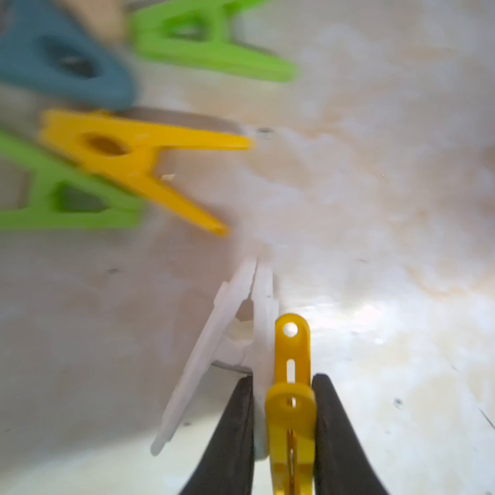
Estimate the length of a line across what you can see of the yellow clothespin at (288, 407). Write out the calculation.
Actual span ≈ 1.3 cm
Endpoints: (265, 407), (316, 407)
Apparent span = 316 - 265 = 51 px
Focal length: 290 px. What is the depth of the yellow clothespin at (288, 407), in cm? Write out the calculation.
Depth = focal length · actual span / apparent span = 290 · 1.3 / 51 = 7.4 cm
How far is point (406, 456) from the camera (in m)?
0.138
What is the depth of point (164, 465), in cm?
10.6
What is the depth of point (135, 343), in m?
0.098
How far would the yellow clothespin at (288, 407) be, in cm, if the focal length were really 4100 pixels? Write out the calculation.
Depth = focal length · actual span / apparent span = 4100 · 1.3 / 51 = 104.5 cm
